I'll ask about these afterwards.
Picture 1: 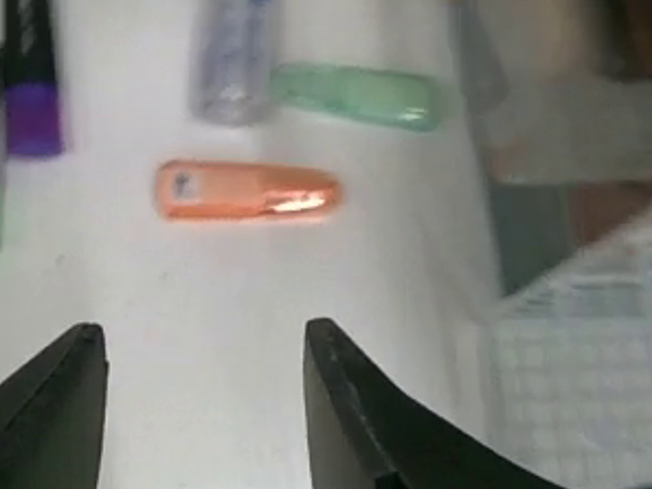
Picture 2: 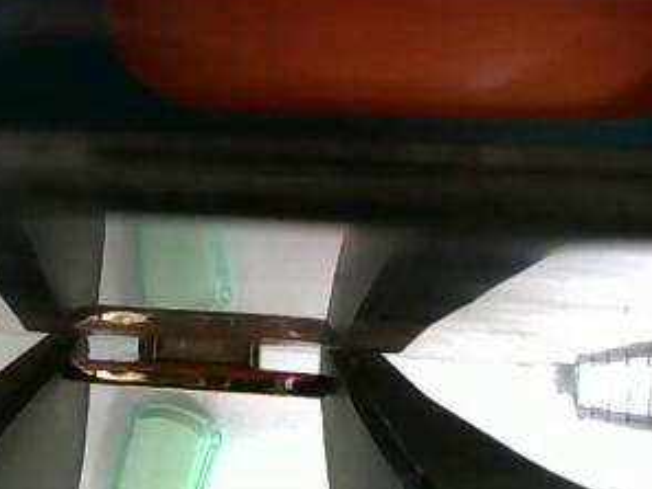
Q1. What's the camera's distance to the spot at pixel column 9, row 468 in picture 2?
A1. 0.093 m

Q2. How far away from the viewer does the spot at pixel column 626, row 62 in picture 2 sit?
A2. 0.059 m

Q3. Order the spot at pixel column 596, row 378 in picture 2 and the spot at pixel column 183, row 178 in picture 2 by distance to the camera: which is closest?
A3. the spot at pixel column 183, row 178 in picture 2

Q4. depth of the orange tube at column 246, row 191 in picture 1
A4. 0.400 m

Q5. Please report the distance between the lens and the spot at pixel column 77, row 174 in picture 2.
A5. 0.060 m

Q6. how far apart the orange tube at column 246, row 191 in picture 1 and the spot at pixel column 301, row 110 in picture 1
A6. 0.057 m

